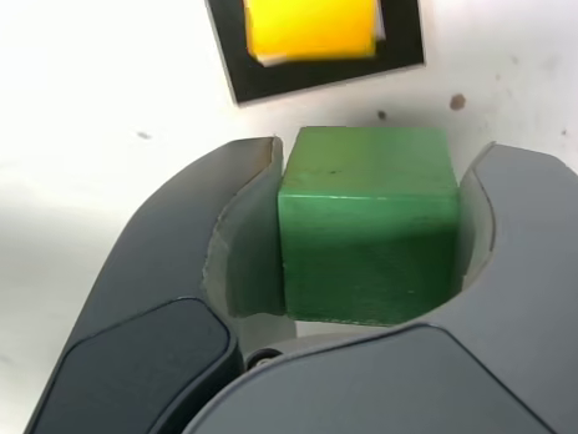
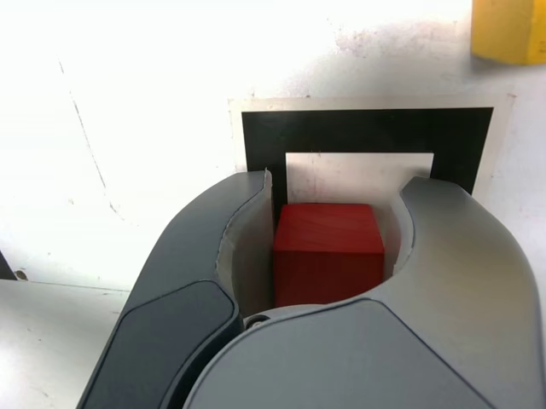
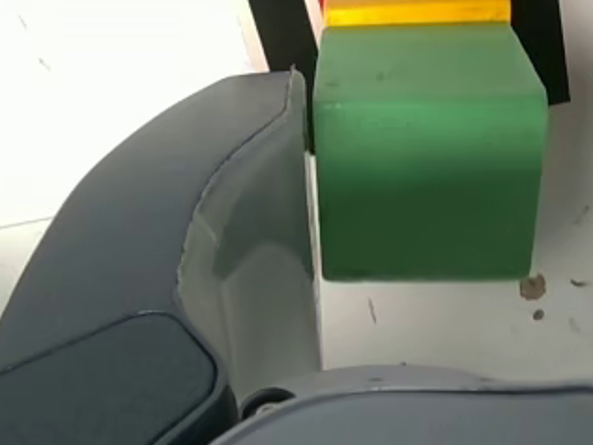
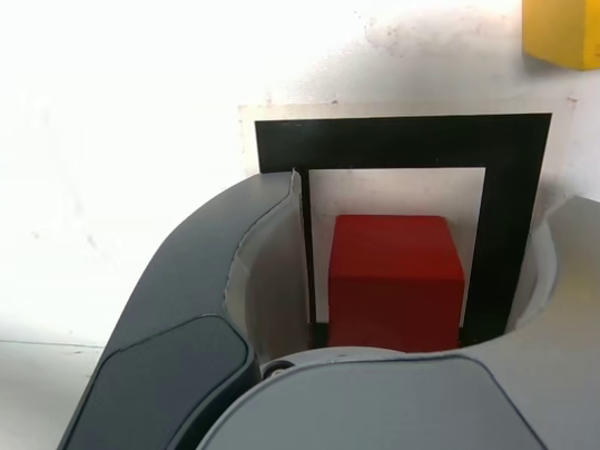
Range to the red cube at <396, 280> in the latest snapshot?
I'd estimate 12.6 cm.
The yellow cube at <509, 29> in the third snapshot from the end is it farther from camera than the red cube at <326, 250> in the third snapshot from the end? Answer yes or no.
No.
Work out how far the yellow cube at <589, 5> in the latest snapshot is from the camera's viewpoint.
It's roughly 9.1 cm from the lens.
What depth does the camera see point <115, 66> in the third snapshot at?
Estimated at 25.1 cm.
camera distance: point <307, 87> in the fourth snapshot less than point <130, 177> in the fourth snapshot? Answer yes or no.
Yes.
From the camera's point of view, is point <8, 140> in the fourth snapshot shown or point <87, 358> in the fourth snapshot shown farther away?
I think point <87, 358> in the fourth snapshot shown.
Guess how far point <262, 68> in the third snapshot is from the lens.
Its depth is about 24.8 cm.
